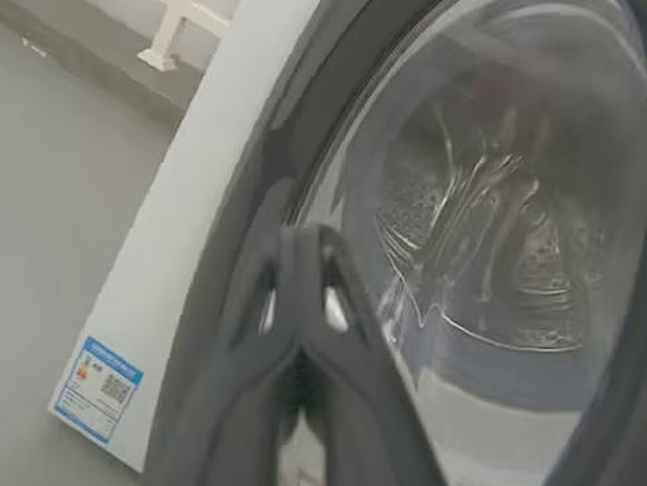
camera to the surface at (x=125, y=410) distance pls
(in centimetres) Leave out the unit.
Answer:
64.8
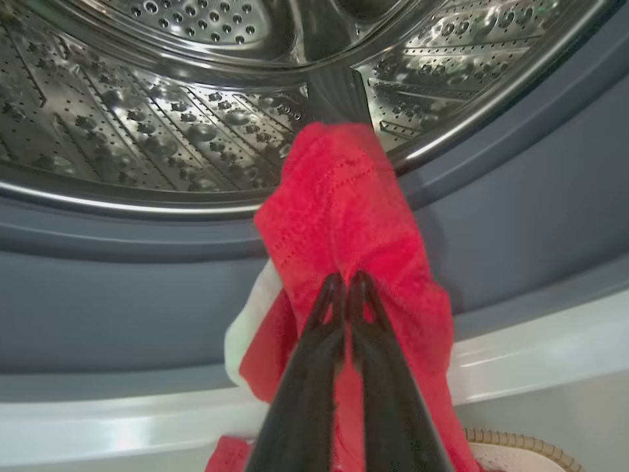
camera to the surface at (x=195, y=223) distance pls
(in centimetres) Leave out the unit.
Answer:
17.6
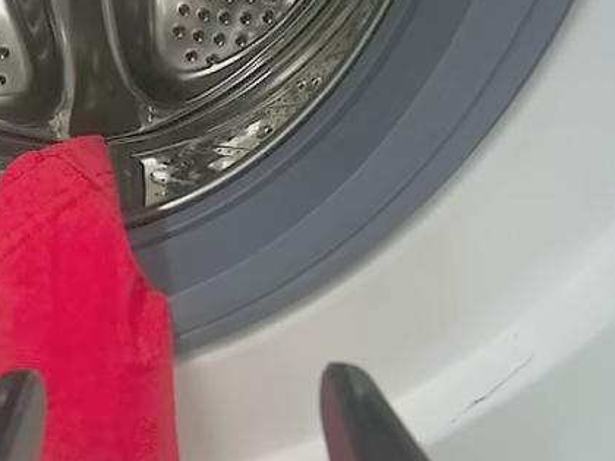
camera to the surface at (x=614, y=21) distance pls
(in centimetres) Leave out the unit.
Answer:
20.7
